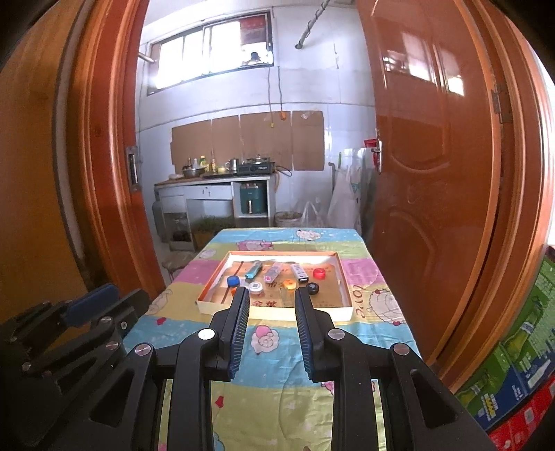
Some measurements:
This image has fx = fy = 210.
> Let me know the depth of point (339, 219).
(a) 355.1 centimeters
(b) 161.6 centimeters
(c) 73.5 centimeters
b
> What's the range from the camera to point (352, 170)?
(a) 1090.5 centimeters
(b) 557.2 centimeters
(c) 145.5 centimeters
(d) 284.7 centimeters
c
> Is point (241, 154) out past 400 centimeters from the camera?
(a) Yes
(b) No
b
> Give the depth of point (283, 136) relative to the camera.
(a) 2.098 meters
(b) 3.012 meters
a
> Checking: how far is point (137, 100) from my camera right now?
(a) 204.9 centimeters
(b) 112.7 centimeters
a
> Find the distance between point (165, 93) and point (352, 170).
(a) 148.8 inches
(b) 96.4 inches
b
